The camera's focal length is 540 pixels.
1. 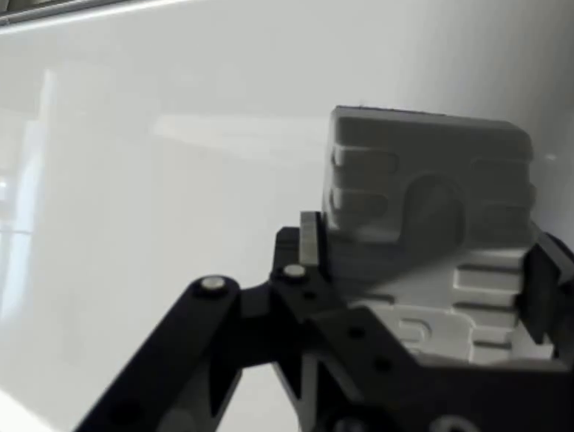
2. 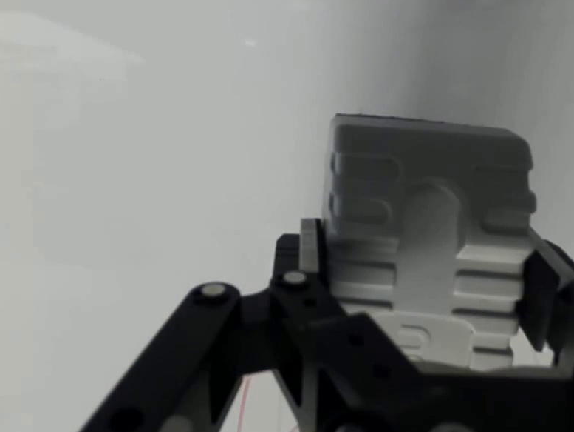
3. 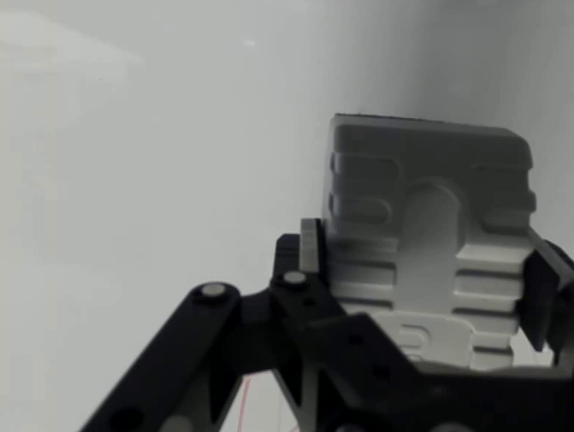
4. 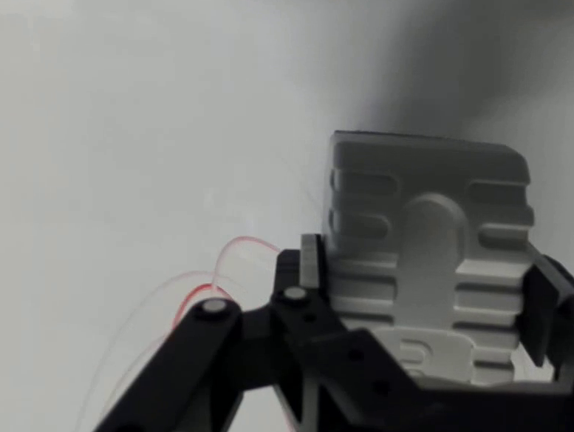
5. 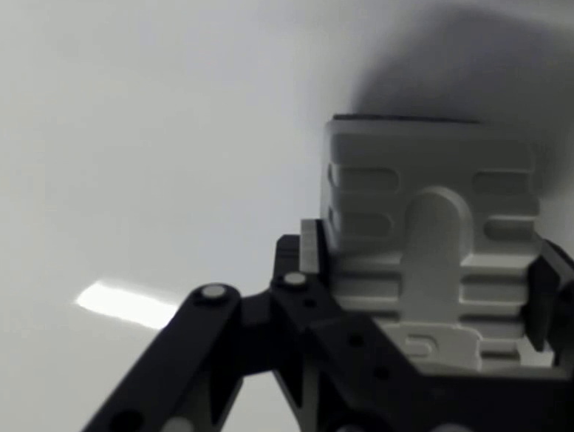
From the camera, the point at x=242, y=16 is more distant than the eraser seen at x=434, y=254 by 38 mm.
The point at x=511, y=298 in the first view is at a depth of 150 mm.
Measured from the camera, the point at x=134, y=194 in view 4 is 246 mm away.
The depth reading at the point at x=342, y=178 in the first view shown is 152 mm.
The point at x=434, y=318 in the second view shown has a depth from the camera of 151 mm.
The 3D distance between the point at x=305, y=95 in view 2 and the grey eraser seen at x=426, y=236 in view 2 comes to 162 mm.
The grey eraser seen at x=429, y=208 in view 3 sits 152 mm from the camera.
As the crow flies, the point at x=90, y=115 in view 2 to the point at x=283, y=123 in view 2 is 108 mm.
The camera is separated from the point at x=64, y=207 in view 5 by 241 mm.
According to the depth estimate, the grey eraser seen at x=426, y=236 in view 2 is 150 mm from the camera.
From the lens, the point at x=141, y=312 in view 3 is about 335 mm away.
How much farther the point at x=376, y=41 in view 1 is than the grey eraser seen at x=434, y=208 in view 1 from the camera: 122 mm.
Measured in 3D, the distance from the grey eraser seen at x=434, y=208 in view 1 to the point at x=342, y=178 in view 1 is 27 mm.
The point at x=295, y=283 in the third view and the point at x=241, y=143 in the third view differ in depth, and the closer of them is the point at x=295, y=283 in the third view.
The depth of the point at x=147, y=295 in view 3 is 331 mm.
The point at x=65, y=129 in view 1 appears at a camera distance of 442 mm.
